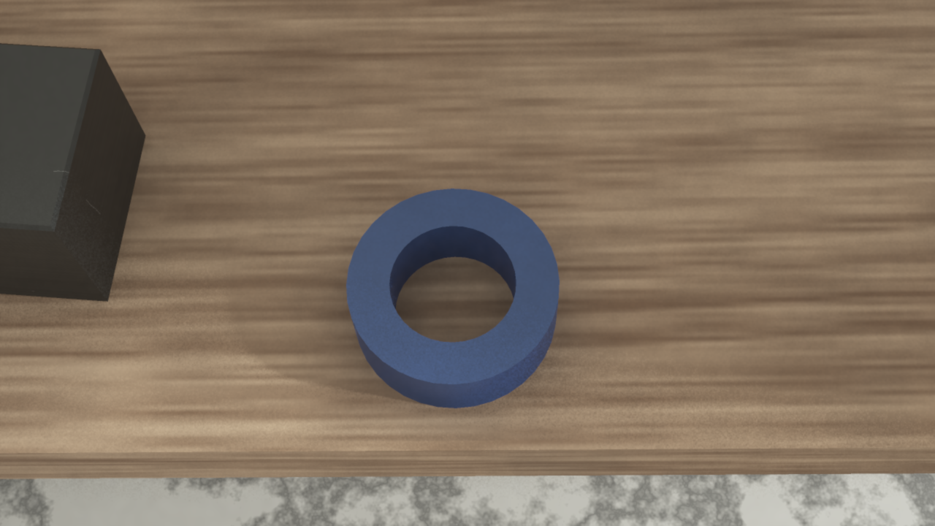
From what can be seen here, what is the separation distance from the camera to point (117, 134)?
0.322m

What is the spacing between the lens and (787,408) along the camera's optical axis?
0.307m

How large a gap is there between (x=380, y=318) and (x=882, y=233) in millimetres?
139

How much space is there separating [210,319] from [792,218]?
0.161 m

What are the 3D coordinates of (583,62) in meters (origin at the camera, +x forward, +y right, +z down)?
(0.353, 0.034, -0.059)

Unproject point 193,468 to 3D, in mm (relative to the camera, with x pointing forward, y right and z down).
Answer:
(324, -74, 55)

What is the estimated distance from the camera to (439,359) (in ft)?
0.968

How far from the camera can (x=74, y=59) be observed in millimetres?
303

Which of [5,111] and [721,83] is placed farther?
[721,83]

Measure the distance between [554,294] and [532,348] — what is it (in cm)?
1.6

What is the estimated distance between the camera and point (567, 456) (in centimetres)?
31.3

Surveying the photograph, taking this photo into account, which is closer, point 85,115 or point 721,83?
point 85,115

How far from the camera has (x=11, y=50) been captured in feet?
1.001

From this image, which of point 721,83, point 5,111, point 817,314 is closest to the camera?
point 5,111

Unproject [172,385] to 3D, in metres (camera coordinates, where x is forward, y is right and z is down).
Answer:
(0.314, -0.077, 0.032)

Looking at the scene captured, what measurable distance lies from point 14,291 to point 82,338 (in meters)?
0.023

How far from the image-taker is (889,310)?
31.8 centimetres

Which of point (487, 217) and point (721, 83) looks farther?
point (721, 83)

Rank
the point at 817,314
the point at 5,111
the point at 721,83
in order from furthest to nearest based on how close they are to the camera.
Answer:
the point at 721,83
the point at 817,314
the point at 5,111

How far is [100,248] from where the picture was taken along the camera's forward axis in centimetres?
31.5

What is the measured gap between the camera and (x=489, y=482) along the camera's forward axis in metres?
0.969

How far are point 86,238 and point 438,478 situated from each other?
27.31 inches

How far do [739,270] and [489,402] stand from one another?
7.7cm
